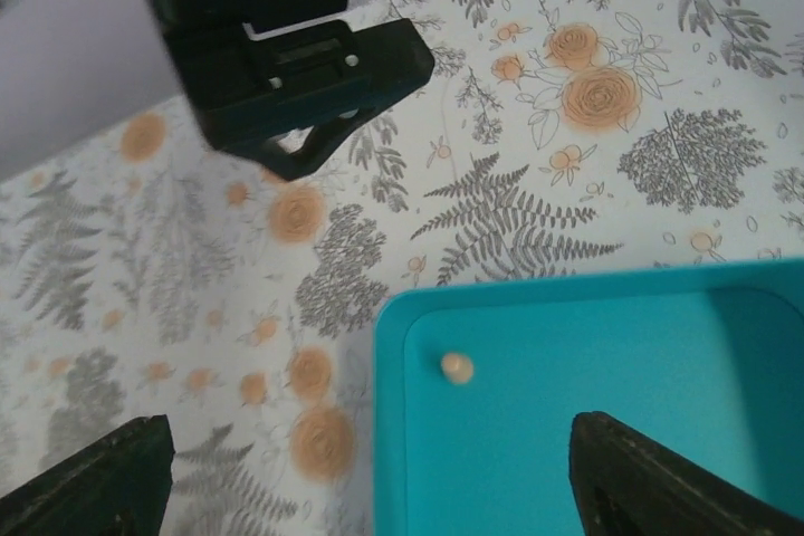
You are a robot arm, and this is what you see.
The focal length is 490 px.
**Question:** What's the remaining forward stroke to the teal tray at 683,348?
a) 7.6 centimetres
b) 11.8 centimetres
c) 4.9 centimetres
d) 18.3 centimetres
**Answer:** b)

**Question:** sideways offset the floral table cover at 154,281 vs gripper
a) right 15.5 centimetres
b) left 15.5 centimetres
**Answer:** b)

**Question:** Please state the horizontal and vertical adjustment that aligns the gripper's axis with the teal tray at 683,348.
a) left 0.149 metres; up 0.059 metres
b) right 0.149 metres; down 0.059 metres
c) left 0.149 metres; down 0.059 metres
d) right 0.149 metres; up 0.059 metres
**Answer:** b)

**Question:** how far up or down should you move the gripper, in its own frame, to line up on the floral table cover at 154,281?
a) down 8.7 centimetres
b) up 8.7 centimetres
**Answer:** a)

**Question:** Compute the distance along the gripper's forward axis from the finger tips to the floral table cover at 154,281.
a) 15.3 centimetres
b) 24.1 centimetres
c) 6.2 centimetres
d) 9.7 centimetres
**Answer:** b)

